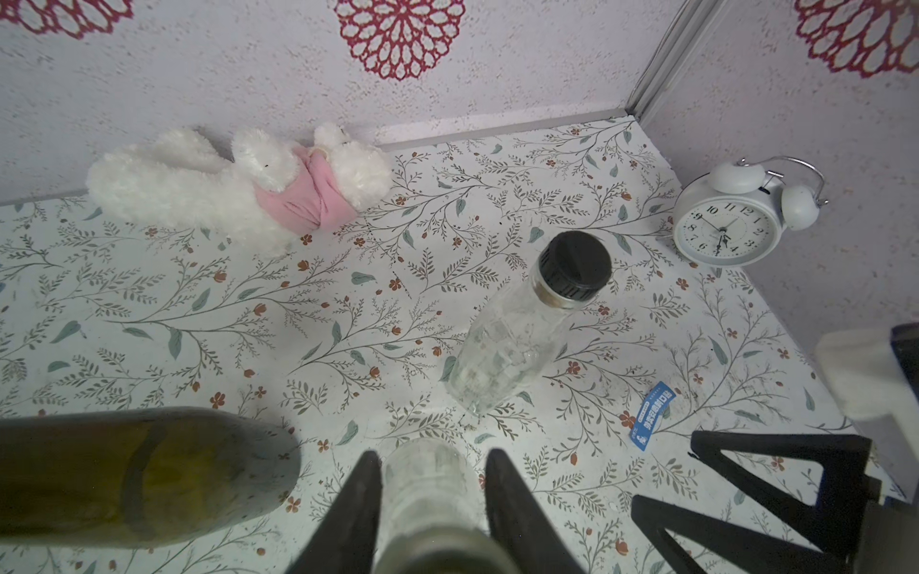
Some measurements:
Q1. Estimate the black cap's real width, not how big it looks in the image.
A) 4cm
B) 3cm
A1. B

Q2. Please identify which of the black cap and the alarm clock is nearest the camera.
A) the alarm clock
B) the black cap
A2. B

